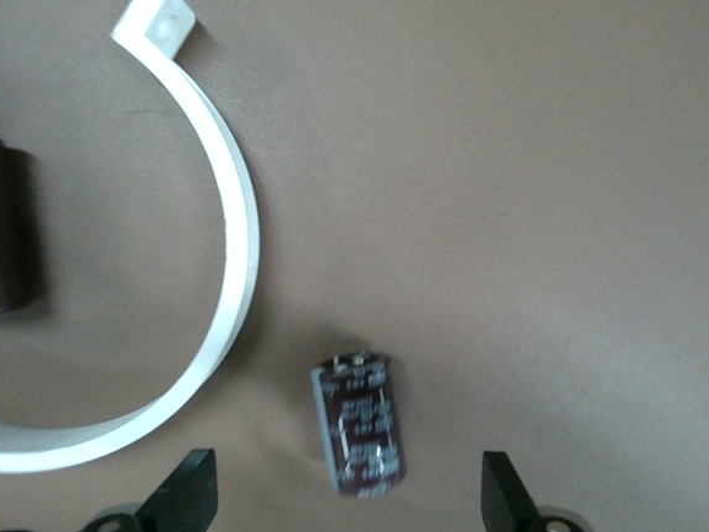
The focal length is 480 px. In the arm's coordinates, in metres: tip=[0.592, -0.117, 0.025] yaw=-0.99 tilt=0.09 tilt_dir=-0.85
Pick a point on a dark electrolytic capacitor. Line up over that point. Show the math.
Dark electrolytic capacitor: pixel (360, 423)
Going straight down, the gripper lands at: (348, 472)
Offset right in the picture ≈ 0.004 m
Offset up in the picture ≈ 0.018 m
Picture right, in the arm's axes = (cos(yaw), sin(yaw)) = (cos(-0.99), sin(-0.99)) = (0.549, -0.836)
Picture up, in the arm's axes = (-sin(yaw), cos(yaw)) = (0.836, 0.549)
Move = offset right × picture right + offset up × picture up = 0.004 × (0.549, -0.836) + 0.018 × (0.836, 0.549) = (0.017, 0.007) m
Target = tip + move = (0.592, -0.117) + (0.017, 0.007) = (0.609, -0.110) m
Length of the move = √(0.017² + 0.007²) = 0.018 m
Lined up before the move (within 0.02 m)? 0.018 < 0.02, so yes
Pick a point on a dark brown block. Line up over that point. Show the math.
Dark brown block: pixel (7, 234)
Going straight down, the gripper lands at: (348, 472)
Offset right in the picture ≈ -0.121 m
Offset up in the picture ≈ 0.087 m
Picture right, in the arm's axes = (cos(yaw), sin(yaw)) = (cos(-0.99), sin(-0.99)) = (0.549, -0.836)
Picture up, in the arm's axes = (-sin(yaw), cos(yaw)) = (0.836, 0.549)
Move = offset right × picture right + offset up × picture up = -0.121 × (0.549, -0.836) + 0.087 × (0.836, 0.549) = (0.006, 0.149) m
Target = tip + move = (0.592, -0.117) + (0.006, 0.149) = (0.598, 0.032) m
Length of the move = √(0.006² + 0.149²) = 0.149 m
Lined up before the move (within 0.02 m)? 0.149 ≥ 0.02, so no
